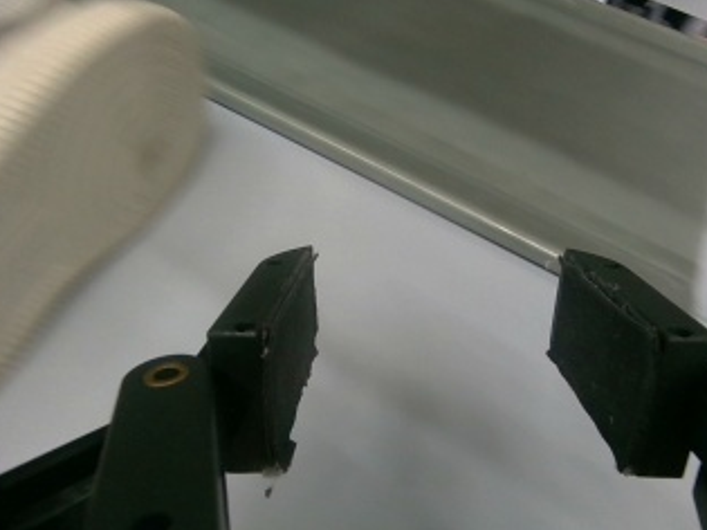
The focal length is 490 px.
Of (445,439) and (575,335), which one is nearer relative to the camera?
(575,335)

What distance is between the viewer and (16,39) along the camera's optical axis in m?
0.132

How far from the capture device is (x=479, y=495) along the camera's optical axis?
0.141 meters

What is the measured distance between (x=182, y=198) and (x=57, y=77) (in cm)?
7.4

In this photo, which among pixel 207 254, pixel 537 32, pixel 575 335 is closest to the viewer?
pixel 575 335

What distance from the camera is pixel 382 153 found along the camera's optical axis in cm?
22.6

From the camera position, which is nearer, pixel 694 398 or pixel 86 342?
pixel 694 398

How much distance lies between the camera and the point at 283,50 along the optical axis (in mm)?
271

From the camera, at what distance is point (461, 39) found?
30.3cm

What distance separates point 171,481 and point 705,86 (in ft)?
1.248

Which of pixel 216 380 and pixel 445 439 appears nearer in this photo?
pixel 216 380

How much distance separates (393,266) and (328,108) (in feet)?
0.322

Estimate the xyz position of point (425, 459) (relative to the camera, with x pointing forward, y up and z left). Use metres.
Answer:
(0.146, -0.059, -0.022)

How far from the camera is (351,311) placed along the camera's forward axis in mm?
176

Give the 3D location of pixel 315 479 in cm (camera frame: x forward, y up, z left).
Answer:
(14.0, -6.1, 1.1)

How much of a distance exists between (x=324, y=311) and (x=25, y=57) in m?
0.110

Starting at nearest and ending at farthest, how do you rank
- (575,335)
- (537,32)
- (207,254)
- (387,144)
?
(575,335) < (207,254) < (387,144) < (537,32)

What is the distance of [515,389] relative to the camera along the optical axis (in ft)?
0.535

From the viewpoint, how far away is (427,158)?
228mm

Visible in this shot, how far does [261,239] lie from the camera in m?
0.192

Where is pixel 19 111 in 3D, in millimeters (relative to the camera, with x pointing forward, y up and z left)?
(125, 38, 82)

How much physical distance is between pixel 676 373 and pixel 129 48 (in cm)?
16.0

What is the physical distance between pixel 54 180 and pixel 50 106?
0.021 metres
